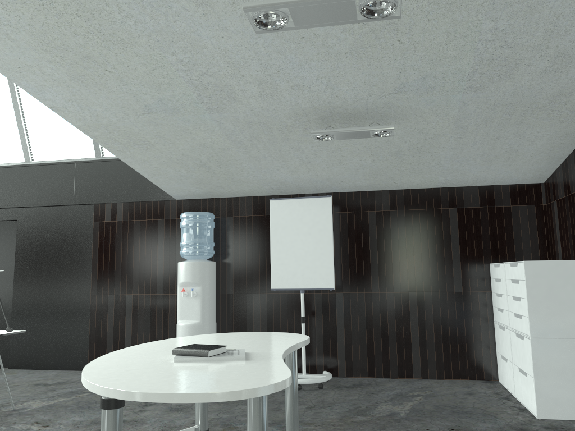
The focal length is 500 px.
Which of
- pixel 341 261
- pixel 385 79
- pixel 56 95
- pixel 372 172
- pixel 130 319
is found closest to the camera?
pixel 385 79

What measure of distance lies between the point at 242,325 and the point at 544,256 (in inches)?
128

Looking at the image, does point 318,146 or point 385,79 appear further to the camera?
point 318,146

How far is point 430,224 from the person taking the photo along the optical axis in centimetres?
528

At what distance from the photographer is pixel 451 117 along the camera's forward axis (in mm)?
3753

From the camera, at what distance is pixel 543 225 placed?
5066mm

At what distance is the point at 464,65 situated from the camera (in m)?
3.09

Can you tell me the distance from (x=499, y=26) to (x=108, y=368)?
260cm

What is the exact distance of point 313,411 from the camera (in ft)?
13.2

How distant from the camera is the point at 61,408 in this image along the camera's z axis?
4.24 meters

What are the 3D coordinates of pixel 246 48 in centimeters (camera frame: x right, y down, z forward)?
(-24, -99, 296)

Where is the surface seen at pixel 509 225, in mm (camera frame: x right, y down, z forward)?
(2283, 107, 5131)

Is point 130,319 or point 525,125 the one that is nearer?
point 525,125

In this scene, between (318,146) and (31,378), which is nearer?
(318,146)

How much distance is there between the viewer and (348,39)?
113 inches

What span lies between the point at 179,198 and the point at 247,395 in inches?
177

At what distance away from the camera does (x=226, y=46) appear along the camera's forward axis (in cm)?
294

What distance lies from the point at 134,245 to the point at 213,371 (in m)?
4.31

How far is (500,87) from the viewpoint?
3327mm

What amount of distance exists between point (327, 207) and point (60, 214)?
3.39m

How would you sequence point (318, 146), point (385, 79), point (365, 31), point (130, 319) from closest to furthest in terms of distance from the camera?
point (365, 31), point (385, 79), point (318, 146), point (130, 319)

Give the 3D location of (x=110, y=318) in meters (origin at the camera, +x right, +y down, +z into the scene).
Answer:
(-2.09, 1.21, 5.86)

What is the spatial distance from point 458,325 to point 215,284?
2580mm
